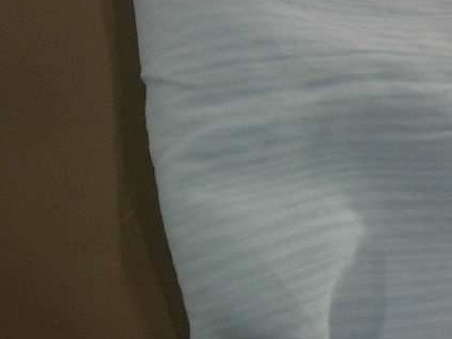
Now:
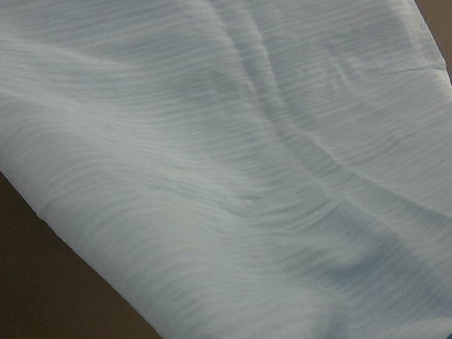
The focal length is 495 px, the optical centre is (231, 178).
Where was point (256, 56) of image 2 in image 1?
out of view
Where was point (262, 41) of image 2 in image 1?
out of view
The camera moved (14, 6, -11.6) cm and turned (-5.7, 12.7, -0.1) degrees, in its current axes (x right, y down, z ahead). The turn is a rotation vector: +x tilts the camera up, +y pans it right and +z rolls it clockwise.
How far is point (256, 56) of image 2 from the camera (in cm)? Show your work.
Same point in image 1: out of view, so can't triangulate
Depth by eye ≈ 32.3 cm
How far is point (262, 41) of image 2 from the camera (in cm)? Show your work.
Same point in image 1: out of view, so can't triangulate
Depth by eye ≈ 32.8 cm
